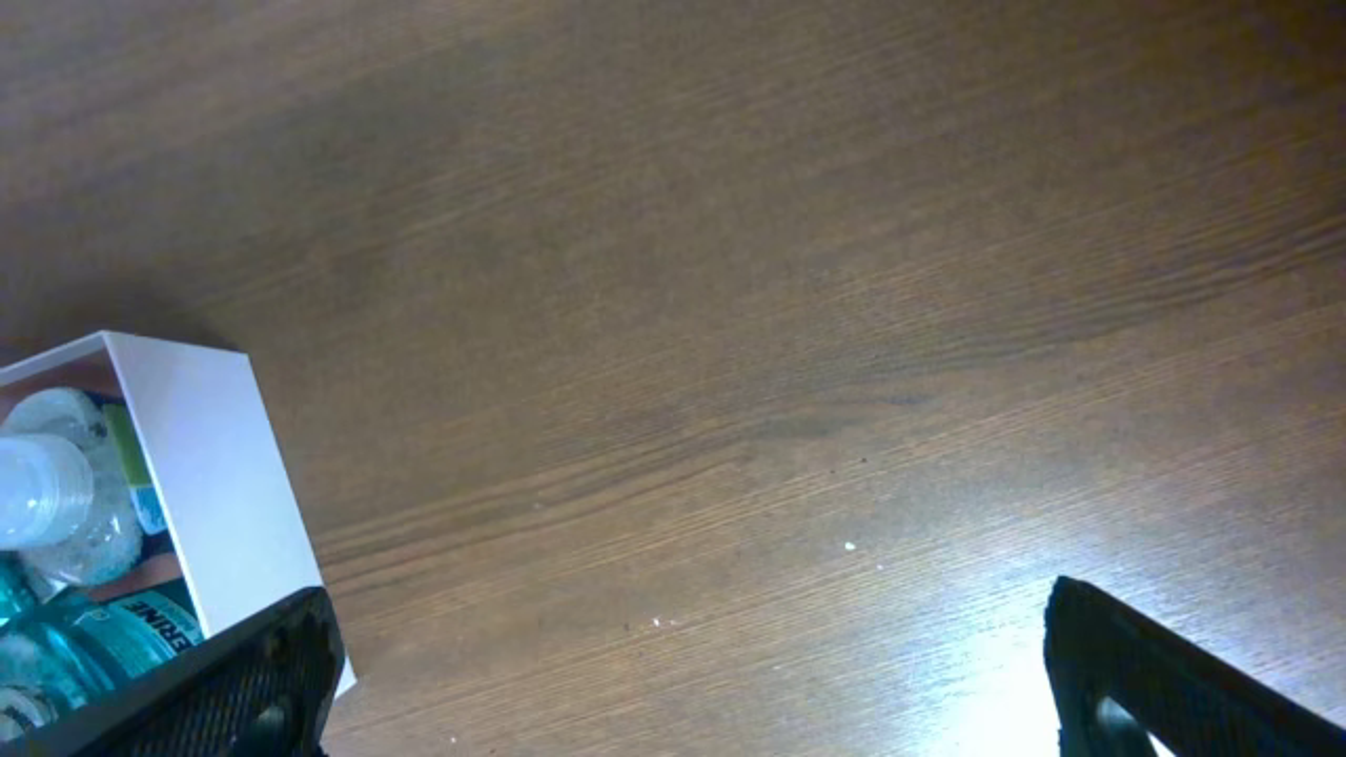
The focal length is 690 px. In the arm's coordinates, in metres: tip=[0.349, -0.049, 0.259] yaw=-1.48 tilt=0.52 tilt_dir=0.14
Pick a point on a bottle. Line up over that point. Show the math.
Bottle: pixel (72, 533)
Spot straight below the gripper: (685, 490)
Offset right in the picture ≈ -0.234 m
Offset up in the picture ≈ -0.010 m
Picture right, in the arm's axes = (cos(yaw), sin(yaw)) = (cos(-1.48), sin(-1.48)) = (0.091, -0.996)
Picture up, in the arm's axes = (-sin(yaw), cos(yaw)) = (0.996, 0.091)
Move = offset right * picture right + offset up * picture up = -0.234 * (0.091, -0.996) + (-0.010) * (0.996, 0.091) = (-0.031, 0.232) m
Goal = tip + move = (0.349, -0.049) + (-0.031, 0.232) = (0.318, 0.183) m
Distance to move = sqrt((-0.031)^2 + 0.232^2) = 0.234 m
Lined up before moving (within 0.02 m)? 0.234 >= 0.02, so no
